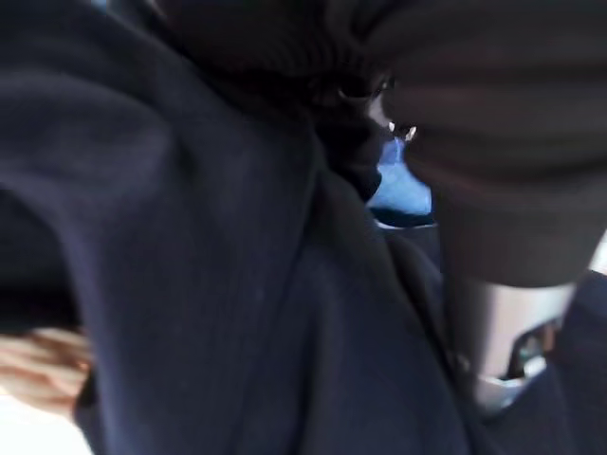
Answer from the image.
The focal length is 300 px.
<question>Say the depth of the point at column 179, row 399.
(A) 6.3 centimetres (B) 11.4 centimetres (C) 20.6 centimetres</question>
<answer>(A)</answer>
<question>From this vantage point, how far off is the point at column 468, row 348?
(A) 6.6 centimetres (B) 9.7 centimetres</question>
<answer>(B)</answer>
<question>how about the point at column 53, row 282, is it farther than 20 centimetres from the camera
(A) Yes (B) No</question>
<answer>(B)</answer>
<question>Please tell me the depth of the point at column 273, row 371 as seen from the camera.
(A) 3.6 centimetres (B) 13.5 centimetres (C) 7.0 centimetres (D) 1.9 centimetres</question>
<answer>(C)</answer>
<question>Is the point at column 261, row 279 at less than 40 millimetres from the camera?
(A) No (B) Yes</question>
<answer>(A)</answer>
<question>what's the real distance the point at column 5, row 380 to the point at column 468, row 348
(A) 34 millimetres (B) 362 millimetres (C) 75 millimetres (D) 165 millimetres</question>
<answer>(D)</answer>
